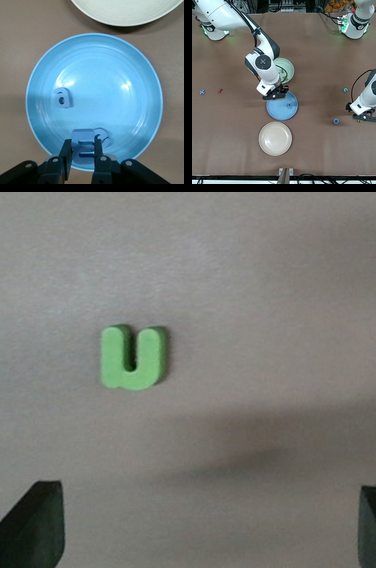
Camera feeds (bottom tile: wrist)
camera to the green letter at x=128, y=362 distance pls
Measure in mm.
211
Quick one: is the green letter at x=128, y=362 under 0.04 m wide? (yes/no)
yes
